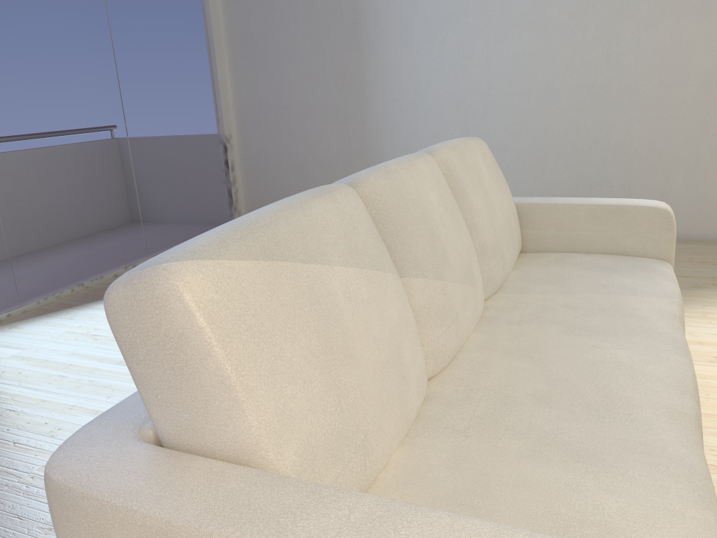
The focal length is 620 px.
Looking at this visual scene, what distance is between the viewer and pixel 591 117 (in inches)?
155

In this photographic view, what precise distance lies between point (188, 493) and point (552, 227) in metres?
1.99

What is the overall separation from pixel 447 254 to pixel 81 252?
2852mm

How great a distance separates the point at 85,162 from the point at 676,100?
3566 millimetres

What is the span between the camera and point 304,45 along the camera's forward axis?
4.58 metres

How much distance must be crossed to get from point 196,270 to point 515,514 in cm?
62

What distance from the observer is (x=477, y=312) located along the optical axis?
175 cm

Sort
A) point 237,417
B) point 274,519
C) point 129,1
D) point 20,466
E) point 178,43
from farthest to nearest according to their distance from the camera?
point 178,43 → point 129,1 → point 20,466 → point 237,417 → point 274,519

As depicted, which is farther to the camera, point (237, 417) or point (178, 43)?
point (178, 43)

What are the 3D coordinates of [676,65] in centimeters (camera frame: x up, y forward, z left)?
(121, 368, -189)

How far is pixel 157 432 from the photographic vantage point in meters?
0.91

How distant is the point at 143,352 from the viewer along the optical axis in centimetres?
87

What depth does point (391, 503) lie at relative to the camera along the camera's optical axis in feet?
2.41

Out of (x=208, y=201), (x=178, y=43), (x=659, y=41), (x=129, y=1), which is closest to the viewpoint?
(x=659, y=41)

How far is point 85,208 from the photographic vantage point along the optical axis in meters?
3.74

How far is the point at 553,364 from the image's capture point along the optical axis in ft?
4.84

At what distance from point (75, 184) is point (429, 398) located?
9.93ft

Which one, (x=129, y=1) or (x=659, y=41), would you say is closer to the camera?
(x=659, y=41)

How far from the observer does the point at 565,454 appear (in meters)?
1.12

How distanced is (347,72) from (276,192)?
1.13m

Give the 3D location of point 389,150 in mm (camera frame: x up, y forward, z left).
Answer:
(863, 4542, -228)

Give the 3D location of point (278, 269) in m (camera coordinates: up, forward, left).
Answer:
(0.00, 0.98, 0.13)

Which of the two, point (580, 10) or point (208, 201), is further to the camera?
point (208, 201)
